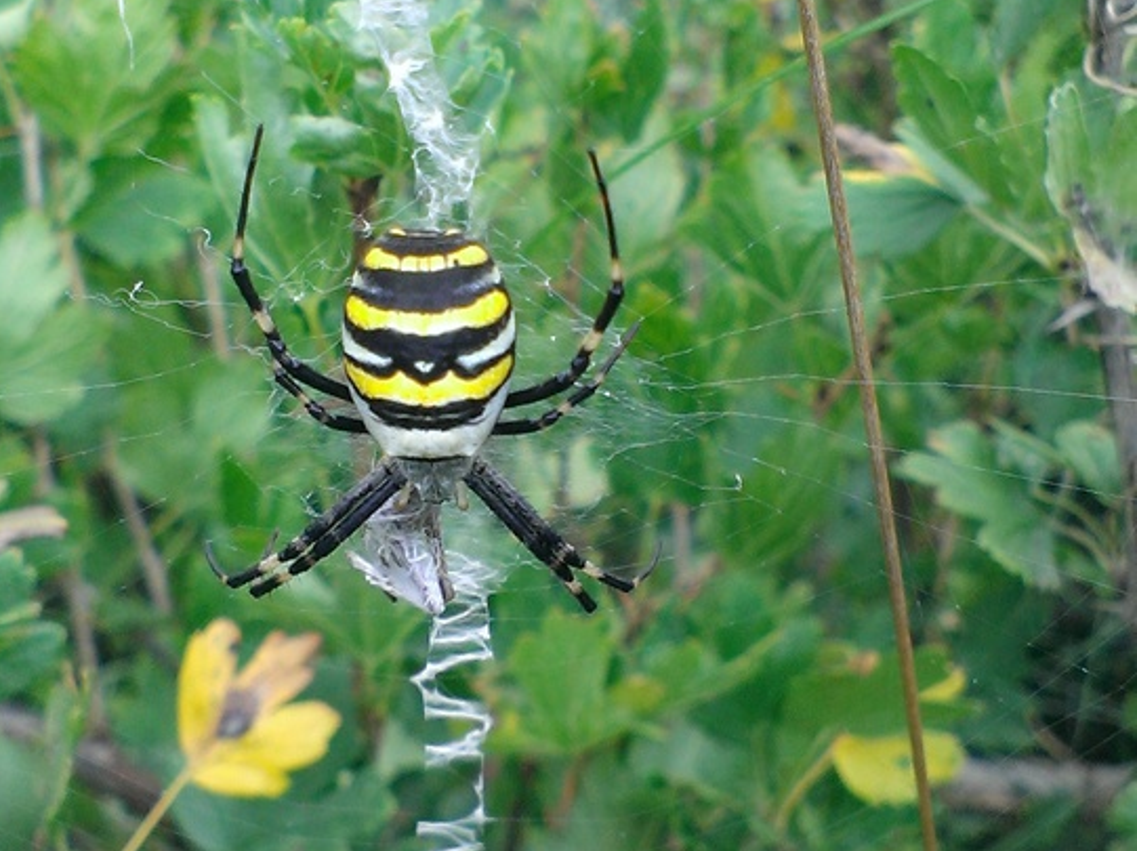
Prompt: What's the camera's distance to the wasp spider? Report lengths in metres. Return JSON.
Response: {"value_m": 0.126}

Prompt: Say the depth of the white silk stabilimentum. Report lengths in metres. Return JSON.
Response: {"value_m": 0.126}

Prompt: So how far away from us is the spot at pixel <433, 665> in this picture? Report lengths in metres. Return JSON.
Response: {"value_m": 0.138}

